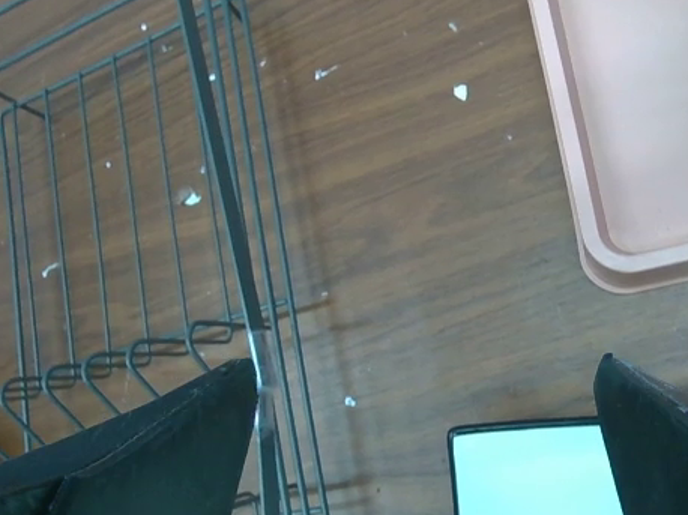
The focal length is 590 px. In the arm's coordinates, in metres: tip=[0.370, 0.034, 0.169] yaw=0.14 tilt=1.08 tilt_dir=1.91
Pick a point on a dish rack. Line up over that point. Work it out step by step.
Dish rack: pixel (111, 215)
Where the gripper would land: (537, 380)
Offset right in the picture: about -0.281 m
Offset up in the picture: about 0.113 m
Picture right, in the arm's axes = (cos(yaw), sin(yaw)) = (cos(0.14), sin(0.14)) = (0.990, 0.140)
Picture up, in the arm's axes = (-sin(yaw), cos(yaw)) = (-0.140, 0.990)
Move = offset right * picture right + offset up * picture up = -0.281 * (0.990, 0.140) + 0.113 * (-0.140, 0.990) = (-0.294, 0.073) m
New position = tip + move = (0.370, 0.034) + (-0.294, 0.073) = (0.076, 0.107) m
Length of the move = sqrt((-0.294)^2 + 0.073^2) = 0.303 m
Lined up already (within 0.02 m)? 0.303 >= 0.02, so no
